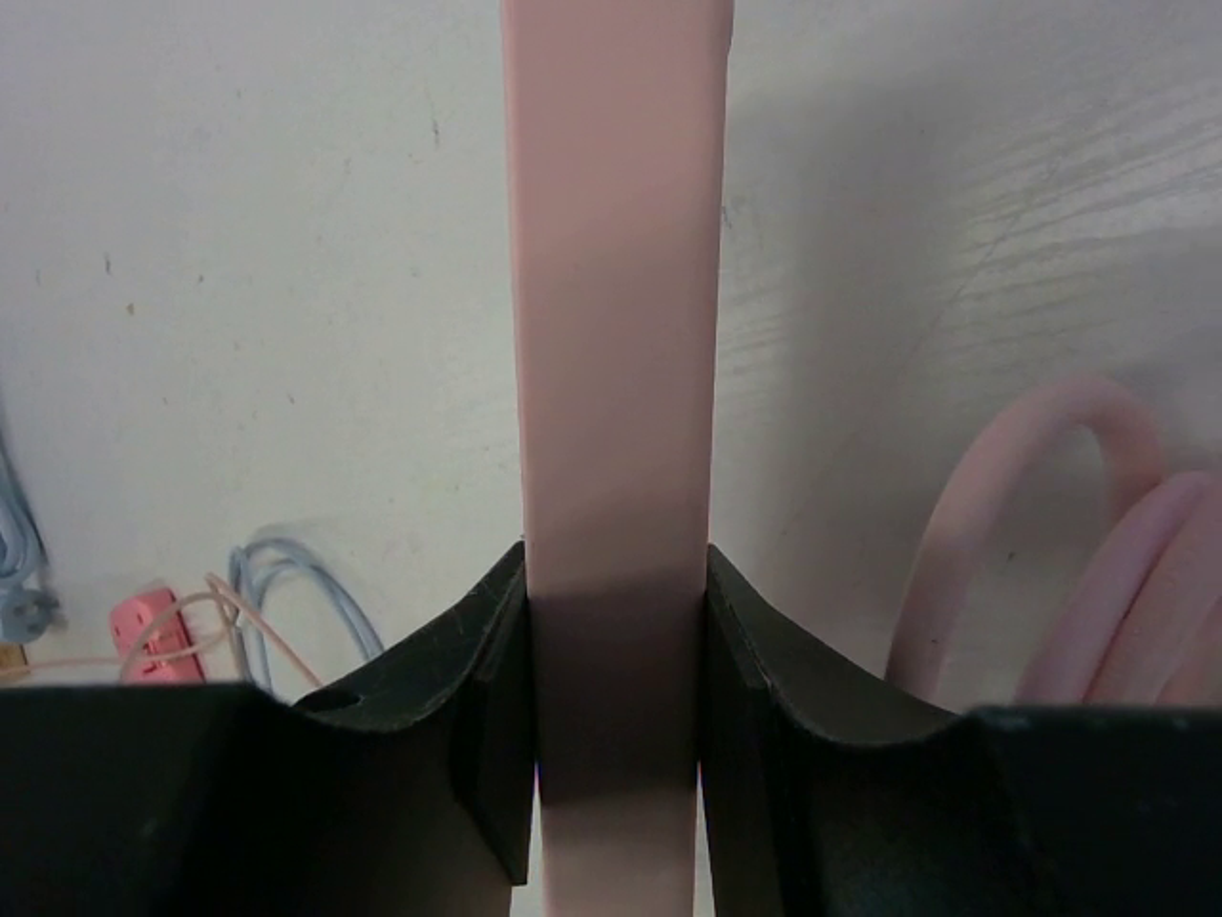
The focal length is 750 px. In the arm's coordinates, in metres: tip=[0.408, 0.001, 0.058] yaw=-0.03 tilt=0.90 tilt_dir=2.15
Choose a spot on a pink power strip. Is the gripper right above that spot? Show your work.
Pink power strip: at (128, 619)
Where the gripper would land: (732, 515)
Error right in the image: about -0.340 m
Error up in the image: about -0.101 m
Image right, in the arm's axes = (cos(yaw), sin(yaw)) = (cos(-0.03), sin(-0.03)) = (1.000, -0.030)
Image up, in the arm's axes = (-sin(yaw), cos(yaw)) = (0.030, 1.000)
Move = error right * image right + error up * image up = -0.340 * (1.000, -0.030) + (-0.101) * (0.030, 1.000) = (-0.343, -0.091) m
New position = tip + move = (0.408, 0.001) + (-0.343, -0.091) = (0.065, -0.090) m
Distance to move = sqrt((-0.343)^2 + (-0.091)^2) = 0.355 m
Lined up (within 0.02 m)? 0.355 >= 0.02, so no
